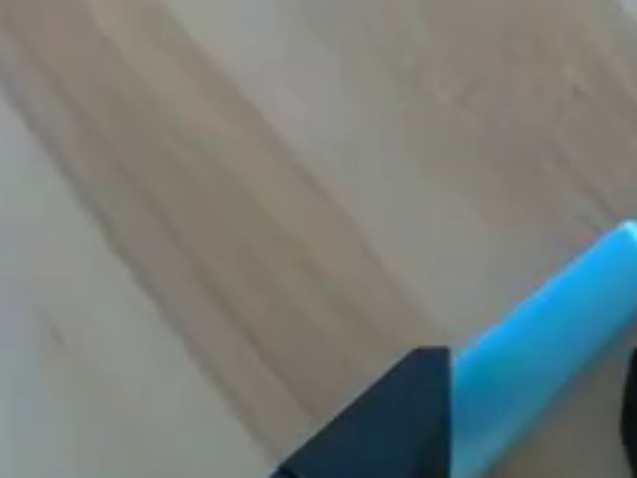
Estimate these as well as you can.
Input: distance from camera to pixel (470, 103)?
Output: 11.0 centimeters from the camera.
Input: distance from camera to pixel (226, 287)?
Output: 13.0 centimeters from the camera.
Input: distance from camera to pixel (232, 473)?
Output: 12.9 centimeters from the camera.
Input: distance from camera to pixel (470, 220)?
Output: 11.0 centimeters from the camera.
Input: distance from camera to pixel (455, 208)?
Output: 11.1 centimeters from the camera.
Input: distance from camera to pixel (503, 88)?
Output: 10.8 centimeters from the camera.
